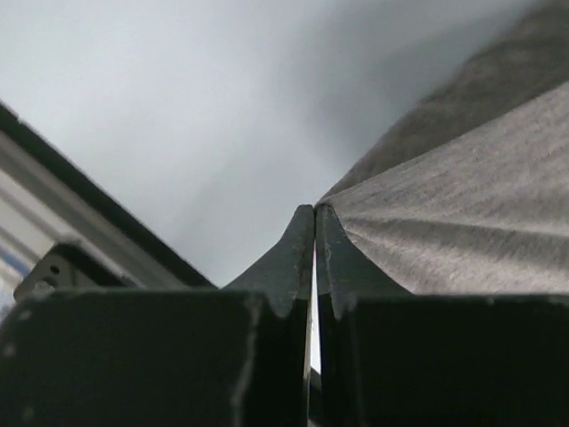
**Is the target, the grey cloth near [549, 199], left or right of where the fingers are?**
right

**How far is the grey cloth near [549, 199] beyond where the jaws currently end, along the gripper axis in mm? Digits only.**
10

